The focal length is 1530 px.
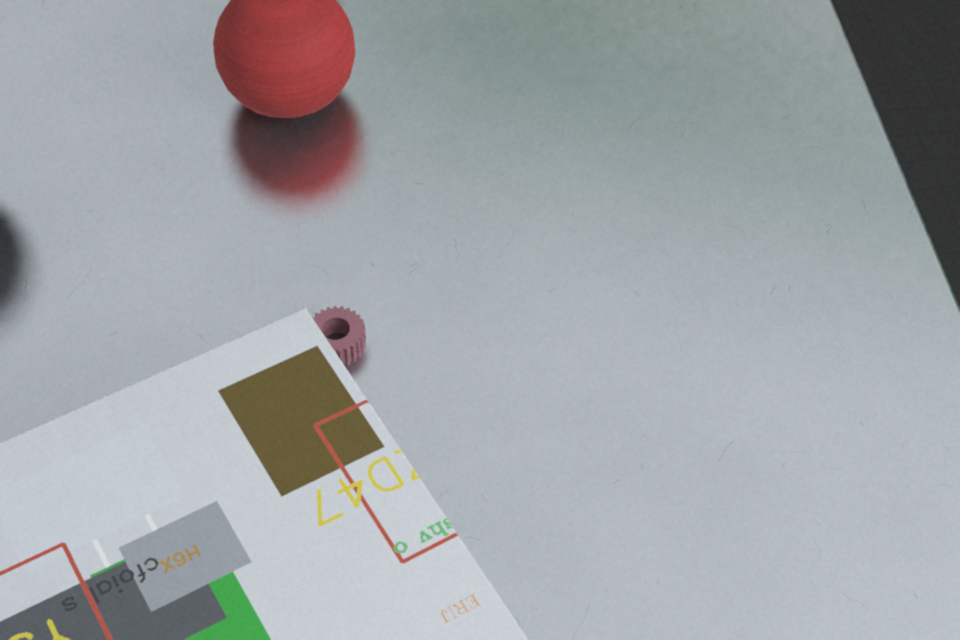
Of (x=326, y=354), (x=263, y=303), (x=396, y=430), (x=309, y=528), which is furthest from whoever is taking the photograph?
(x=263, y=303)

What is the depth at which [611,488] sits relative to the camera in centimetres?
59.7

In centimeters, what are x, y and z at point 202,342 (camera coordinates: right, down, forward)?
(-11.6, 0.9, 63.9)

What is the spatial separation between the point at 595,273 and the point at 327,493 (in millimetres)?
189

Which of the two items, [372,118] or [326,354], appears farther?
[372,118]

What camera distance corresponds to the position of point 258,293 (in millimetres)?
656

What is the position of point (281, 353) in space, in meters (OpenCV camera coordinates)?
(-0.073, 0.012, 0.565)

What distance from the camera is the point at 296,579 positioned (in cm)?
50.7

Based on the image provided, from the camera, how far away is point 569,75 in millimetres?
741

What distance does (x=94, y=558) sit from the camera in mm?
511

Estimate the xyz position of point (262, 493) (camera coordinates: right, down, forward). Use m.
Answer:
(-0.075, 0.060, 0.527)

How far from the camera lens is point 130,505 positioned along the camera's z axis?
0.524 metres

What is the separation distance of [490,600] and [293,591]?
6.5 centimetres

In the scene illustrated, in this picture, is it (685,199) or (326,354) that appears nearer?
(326,354)

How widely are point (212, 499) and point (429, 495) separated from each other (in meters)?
0.074

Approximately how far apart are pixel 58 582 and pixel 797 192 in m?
0.370

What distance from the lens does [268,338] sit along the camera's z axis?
0.569 m

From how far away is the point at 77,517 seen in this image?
0.521m

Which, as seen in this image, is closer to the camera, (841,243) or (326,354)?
(326,354)

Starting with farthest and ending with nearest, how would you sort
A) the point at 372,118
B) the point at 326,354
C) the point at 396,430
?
the point at 372,118
the point at 396,430
the point at 326,354

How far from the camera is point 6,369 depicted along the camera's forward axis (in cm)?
63.0

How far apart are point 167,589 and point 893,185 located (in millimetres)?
381

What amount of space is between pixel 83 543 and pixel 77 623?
0.030 metres
